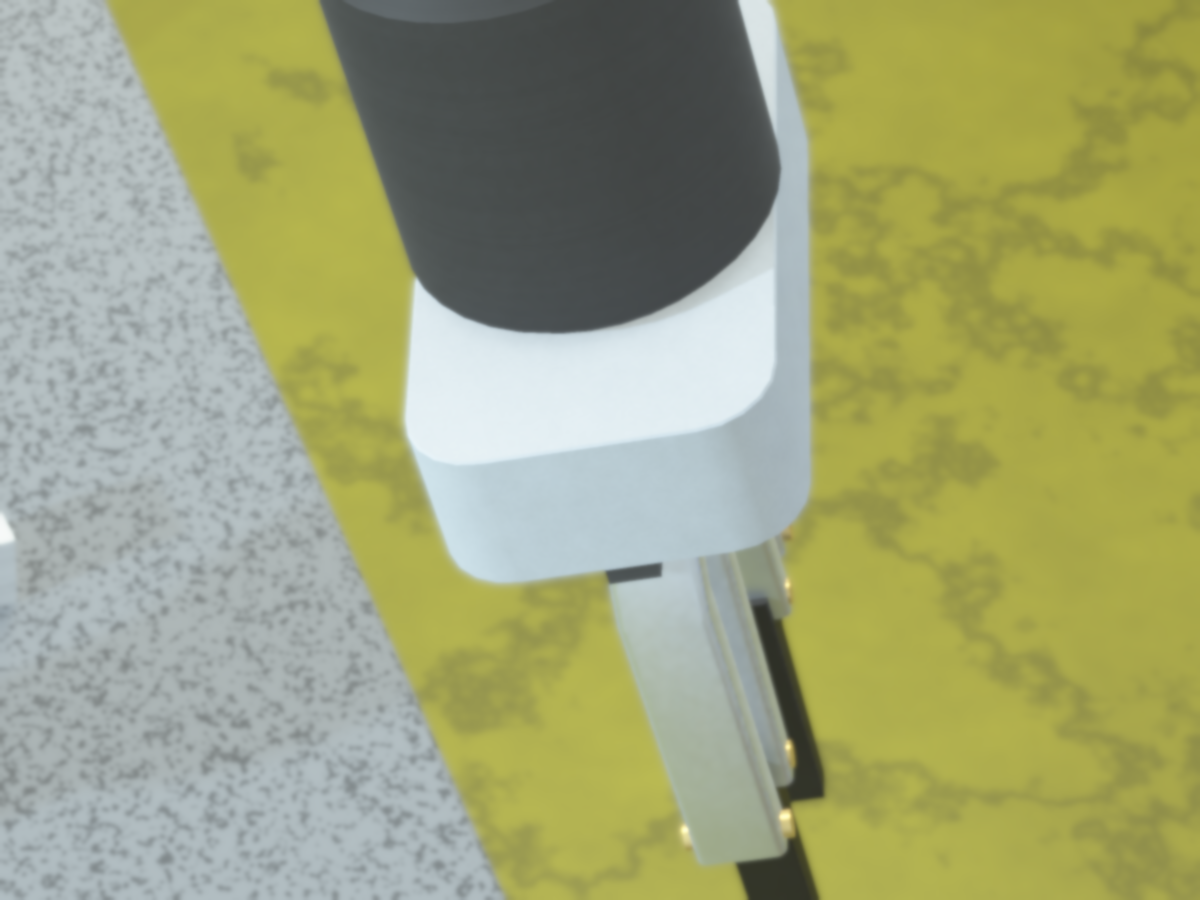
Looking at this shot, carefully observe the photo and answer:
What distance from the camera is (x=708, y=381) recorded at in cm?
74.6

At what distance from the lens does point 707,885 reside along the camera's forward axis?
7.400ft

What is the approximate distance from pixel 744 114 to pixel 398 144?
0.051 m

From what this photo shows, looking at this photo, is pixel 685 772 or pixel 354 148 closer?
pixel 685 772

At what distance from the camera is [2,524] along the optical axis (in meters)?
1.315

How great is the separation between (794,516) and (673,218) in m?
0.048

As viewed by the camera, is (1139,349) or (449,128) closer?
(449,128)

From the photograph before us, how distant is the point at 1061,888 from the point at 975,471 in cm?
26.5

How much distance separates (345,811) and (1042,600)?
3.759 ft

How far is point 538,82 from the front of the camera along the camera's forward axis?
28.44 inches

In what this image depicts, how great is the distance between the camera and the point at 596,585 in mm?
2386

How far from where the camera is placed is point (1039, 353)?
251.7cm

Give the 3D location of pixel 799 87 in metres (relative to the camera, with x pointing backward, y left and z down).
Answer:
(-2.655, -0.103, -0.187)

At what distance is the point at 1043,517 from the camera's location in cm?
243.4

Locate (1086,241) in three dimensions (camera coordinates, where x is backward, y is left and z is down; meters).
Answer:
(-2.580, -0.244, -0.105)

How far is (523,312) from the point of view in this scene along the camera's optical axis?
0.755 metres

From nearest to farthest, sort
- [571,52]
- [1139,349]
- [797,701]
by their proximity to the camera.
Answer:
[571,52], [797,701], [1139,349]

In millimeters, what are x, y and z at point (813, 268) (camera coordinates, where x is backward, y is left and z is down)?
(-2554, -106, -90)

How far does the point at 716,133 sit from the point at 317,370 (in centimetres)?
174.3

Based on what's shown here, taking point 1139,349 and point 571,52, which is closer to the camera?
point 571,52

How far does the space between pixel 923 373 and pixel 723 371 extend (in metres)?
1.762

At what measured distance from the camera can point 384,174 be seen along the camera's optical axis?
0.754 m

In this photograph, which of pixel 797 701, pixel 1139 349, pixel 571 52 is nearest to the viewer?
pixel 571 52
